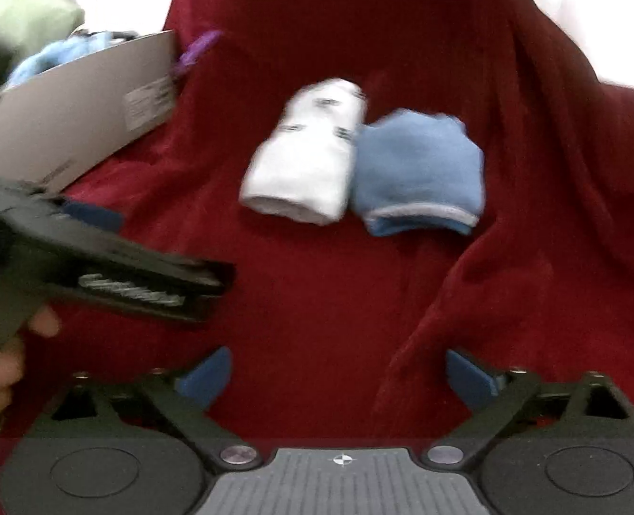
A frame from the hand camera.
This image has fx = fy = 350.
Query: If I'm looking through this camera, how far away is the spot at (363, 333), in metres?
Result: 0.161 metres, roughly.
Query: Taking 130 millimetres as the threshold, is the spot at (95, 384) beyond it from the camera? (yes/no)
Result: No
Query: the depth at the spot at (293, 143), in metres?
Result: Looks like 0.205 metres.
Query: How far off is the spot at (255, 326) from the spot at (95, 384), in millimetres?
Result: Roughly 93 millimetres in a straight line.
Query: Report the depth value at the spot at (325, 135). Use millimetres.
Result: That's 209 millimetres.
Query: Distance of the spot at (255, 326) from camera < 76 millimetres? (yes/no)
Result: No
